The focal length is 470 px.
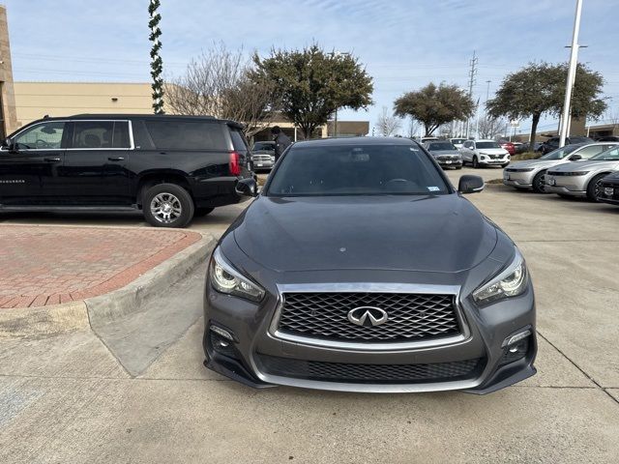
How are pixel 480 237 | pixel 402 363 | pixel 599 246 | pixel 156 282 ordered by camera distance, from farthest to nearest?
1. pixel 599 246
2. pixel 156 282
3. pixel 480 237
4. pixel 402 363

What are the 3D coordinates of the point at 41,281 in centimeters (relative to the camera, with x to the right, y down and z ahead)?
(-261, 48, 460)

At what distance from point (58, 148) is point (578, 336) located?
7974 mm

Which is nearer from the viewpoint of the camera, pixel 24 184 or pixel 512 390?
pixel 512 390

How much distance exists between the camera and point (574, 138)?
28922 mm

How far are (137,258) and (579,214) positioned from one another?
936cm

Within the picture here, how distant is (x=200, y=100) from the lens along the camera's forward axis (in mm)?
19203

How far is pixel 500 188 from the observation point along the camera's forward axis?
1667cm

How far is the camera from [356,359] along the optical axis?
2391 mm

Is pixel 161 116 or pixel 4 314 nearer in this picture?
pixel 4 314

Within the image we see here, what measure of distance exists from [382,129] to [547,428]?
2905 inches

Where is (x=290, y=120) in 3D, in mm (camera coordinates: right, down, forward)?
(-1296, -7675, 32531)

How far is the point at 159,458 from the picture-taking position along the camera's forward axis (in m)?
2.40

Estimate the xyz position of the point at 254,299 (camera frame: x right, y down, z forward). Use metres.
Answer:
(-0.30, 0.36, 2.56)

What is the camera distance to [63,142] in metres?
8.01

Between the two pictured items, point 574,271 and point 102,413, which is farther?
point 574,271

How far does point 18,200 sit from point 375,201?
7.11 metres

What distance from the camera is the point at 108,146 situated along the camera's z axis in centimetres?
805

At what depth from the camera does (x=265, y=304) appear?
8.20 feet

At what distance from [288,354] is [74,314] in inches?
94.3

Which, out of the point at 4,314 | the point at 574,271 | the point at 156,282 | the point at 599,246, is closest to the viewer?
the point at 4,314

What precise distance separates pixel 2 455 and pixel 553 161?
15.2 metres

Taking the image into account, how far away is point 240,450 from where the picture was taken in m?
2.45
